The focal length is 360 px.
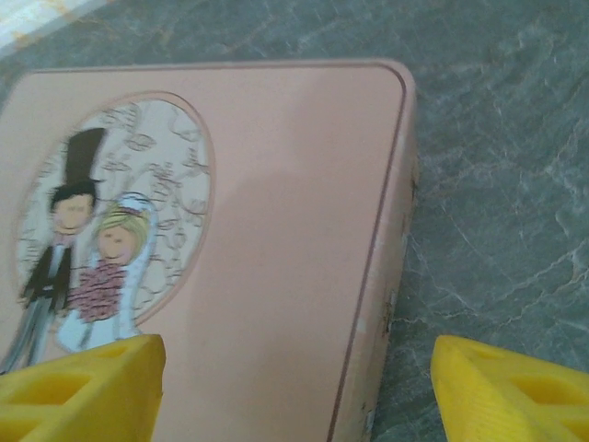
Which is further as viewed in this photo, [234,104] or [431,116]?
[431,116]

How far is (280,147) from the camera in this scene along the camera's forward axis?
5.47 inches

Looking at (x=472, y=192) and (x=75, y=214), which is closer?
(x=75, y=214)

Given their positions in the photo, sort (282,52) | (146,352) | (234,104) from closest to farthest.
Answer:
(146,352) < (234,104) < (282,52)

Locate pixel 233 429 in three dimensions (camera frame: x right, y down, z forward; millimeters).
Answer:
(-21, 67, 113)

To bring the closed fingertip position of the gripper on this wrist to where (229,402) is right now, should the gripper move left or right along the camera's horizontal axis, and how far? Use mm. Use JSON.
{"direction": "left", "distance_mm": 23}

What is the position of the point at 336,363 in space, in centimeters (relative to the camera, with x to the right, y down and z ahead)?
(1.2, 4.4, 11.0)

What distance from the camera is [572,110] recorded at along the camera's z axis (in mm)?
185

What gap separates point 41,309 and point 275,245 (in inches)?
4.50

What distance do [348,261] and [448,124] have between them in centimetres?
13.1

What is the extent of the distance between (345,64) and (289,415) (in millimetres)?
125

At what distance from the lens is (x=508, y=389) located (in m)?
0.065

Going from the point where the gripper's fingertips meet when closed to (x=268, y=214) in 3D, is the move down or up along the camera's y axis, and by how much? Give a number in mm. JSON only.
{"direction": "up", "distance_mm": 37}

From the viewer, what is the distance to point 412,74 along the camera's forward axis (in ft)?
0.733

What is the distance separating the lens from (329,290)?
0.117m

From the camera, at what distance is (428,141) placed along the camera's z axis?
0.207 meters

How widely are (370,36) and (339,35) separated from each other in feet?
0.075

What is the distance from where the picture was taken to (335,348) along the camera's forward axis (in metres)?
0.111

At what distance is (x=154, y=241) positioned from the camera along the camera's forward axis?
15.0 centimetres

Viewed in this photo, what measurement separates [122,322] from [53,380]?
0.075 m

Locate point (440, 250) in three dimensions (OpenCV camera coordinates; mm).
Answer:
(74, 17, 188)

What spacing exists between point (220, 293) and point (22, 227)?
0.122m

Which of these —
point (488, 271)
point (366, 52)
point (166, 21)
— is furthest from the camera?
point (166, 21)

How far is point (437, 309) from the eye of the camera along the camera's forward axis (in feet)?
0.590

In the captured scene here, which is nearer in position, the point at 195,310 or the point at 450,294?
the point at 195,310

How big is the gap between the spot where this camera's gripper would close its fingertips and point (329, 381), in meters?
0.023

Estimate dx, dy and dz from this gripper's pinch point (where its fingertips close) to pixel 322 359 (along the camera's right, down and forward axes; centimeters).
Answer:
(0.7, 0.9, 1.8)
